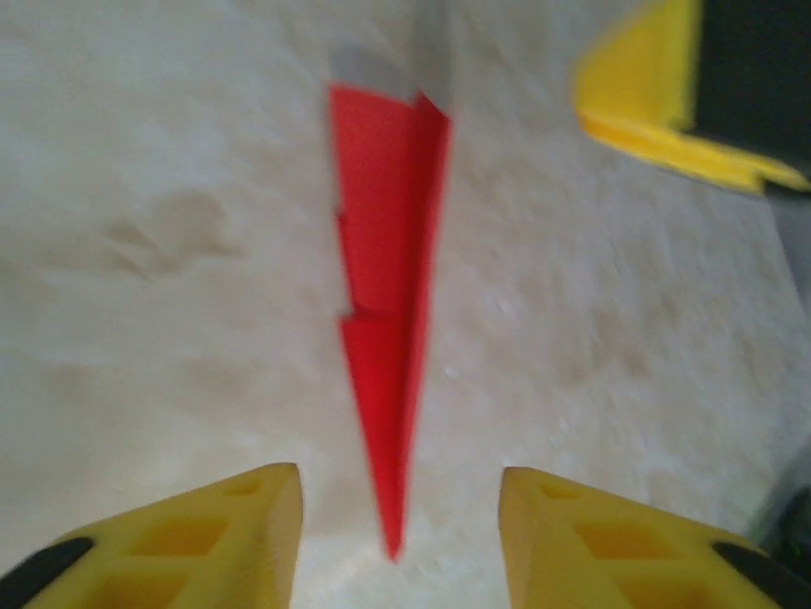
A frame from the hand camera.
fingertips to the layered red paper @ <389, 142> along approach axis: 17cm
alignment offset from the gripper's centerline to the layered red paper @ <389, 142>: 1cm to the left; 4cm up
